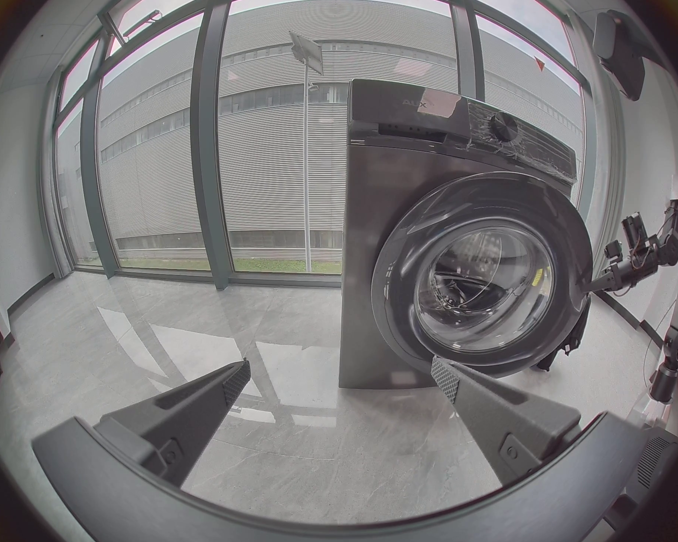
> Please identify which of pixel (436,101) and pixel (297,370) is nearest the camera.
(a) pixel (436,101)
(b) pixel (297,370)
a
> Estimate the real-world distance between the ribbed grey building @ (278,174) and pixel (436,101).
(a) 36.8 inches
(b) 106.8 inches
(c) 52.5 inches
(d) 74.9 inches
a
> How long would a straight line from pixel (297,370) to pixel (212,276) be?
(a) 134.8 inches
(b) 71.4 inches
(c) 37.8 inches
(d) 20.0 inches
c
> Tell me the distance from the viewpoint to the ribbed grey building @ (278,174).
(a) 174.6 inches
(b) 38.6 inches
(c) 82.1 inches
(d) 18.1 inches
b
